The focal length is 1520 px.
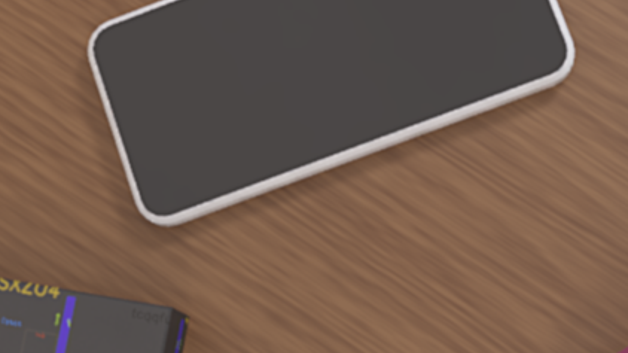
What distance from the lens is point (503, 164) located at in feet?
1.687

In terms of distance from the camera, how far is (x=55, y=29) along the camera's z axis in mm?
547

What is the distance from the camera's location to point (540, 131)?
51.5 cm

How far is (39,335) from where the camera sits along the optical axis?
496mm

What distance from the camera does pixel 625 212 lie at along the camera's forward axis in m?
0.505

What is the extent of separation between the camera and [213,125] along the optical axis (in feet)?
1.714

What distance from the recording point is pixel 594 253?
50.4cm

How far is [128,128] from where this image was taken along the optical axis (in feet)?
1.728

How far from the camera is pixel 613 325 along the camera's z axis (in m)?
0.498
